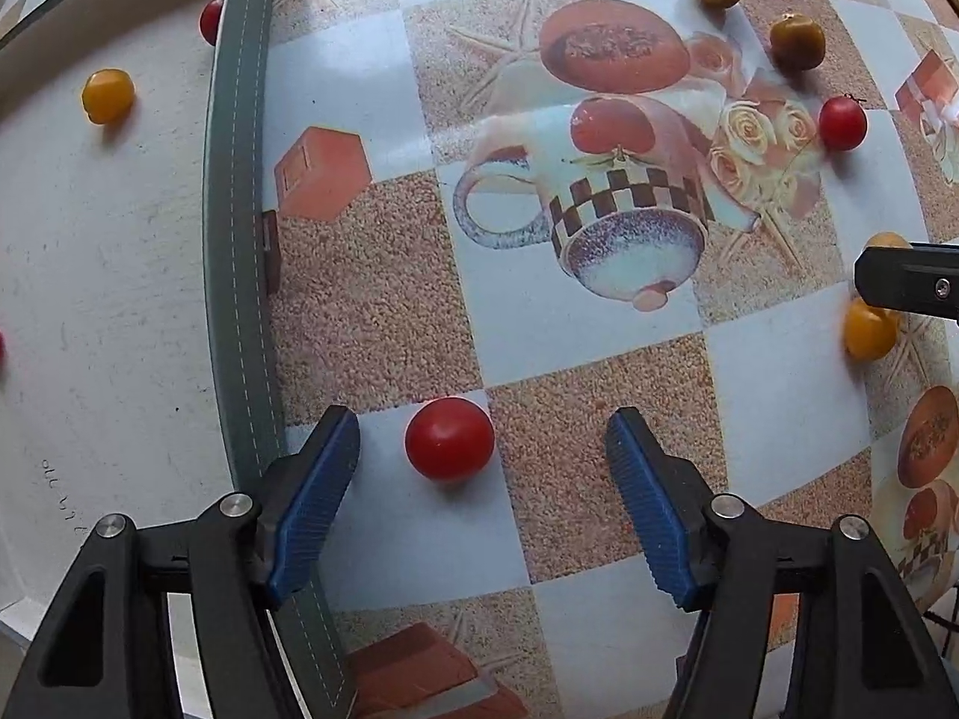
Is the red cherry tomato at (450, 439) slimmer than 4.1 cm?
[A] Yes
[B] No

A

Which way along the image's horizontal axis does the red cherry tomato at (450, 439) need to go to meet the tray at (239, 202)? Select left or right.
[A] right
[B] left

B

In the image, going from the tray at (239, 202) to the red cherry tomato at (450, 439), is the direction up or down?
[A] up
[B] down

B

